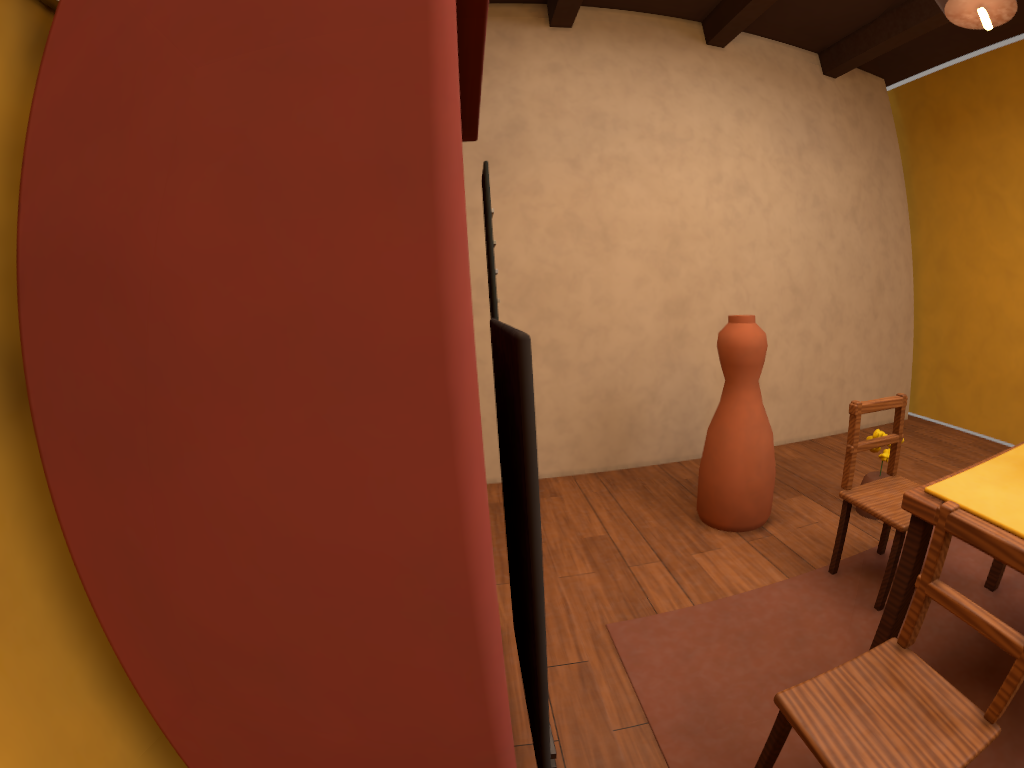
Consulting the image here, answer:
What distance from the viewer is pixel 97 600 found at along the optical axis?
0.287m

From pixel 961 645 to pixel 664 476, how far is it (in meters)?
2.441

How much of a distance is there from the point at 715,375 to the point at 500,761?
3.621m

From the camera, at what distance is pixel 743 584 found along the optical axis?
1.894 m

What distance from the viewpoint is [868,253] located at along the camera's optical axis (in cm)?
351.3

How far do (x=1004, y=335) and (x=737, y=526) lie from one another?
3.689 m

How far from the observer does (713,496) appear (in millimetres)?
2440

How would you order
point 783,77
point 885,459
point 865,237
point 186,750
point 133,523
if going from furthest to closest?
point 865,237 → point 783,77 → point 885,459 → point 186,750 → point 133,523

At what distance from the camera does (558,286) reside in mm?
3310

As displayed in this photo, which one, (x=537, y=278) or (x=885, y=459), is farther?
(x=537, y=278)

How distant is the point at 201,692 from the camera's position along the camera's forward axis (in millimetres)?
312

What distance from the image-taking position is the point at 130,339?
25.9cm

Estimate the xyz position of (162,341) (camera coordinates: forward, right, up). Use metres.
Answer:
(0.262, -0.244, 0.030)

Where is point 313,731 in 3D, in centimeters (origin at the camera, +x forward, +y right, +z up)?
(32.7, -18.7, -32.8)

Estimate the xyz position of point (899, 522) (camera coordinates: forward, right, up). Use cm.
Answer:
(136.7, 156.0, -55.8)

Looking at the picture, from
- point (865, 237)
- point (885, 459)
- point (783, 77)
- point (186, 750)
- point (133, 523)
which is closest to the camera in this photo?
point (133, 523)

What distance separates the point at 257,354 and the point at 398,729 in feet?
1.122

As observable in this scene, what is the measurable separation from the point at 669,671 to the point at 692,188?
10.817 feet

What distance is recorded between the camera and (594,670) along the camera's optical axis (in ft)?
4.943

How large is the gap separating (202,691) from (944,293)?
234.58 inches

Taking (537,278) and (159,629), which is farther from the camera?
(537,278)

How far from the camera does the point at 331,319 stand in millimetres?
273

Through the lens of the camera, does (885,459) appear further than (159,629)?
Yes
